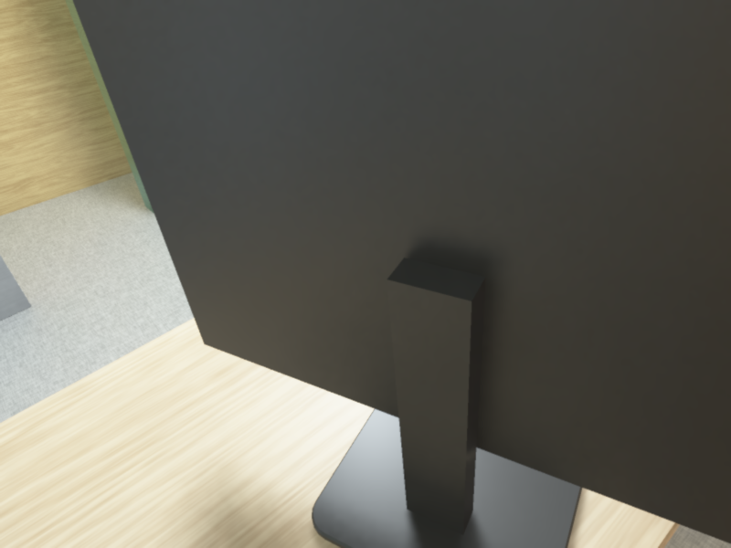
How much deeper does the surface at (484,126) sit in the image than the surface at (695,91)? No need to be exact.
Looks like 53 mm.
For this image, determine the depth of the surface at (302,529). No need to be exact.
About 501 mm.
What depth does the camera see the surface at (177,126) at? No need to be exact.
Estimated at 386 mm.
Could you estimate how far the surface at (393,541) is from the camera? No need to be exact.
That's 474 mm.
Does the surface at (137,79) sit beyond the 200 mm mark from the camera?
Yes.
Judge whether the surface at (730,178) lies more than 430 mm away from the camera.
No.
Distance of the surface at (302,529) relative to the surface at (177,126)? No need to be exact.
Approximately 371 mm.
